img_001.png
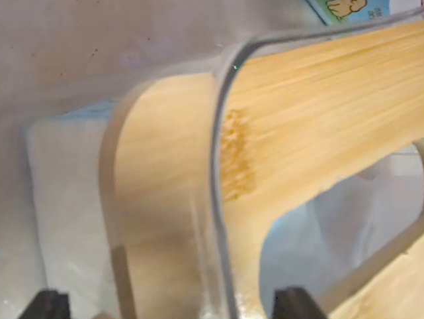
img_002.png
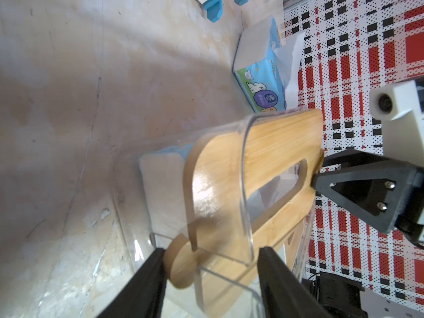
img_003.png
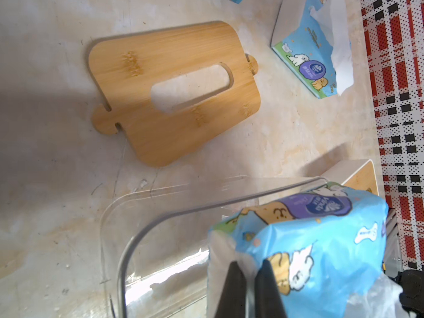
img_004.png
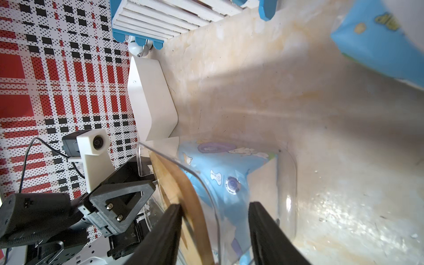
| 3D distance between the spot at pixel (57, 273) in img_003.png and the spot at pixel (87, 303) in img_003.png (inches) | 1.3 |
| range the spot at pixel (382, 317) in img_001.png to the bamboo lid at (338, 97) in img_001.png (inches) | 2.5 |
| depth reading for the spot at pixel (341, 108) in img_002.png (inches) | 23.2 |
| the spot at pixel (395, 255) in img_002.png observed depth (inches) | 21.7 |
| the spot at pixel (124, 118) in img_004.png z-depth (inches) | 27.4 |
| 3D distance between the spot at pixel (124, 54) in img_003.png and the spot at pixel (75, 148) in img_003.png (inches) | 3.3 |
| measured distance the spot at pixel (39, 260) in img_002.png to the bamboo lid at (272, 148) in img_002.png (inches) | 5.7 |
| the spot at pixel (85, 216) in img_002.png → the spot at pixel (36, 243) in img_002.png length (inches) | 1.0 |
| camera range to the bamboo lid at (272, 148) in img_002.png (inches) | 4.6 |
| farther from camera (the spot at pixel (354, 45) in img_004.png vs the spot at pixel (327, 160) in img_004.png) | spot at pixel (327, 160) in img_004.png |
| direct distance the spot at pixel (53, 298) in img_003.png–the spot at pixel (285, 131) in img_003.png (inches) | 11.7 |
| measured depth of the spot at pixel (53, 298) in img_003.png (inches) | 6.7 |
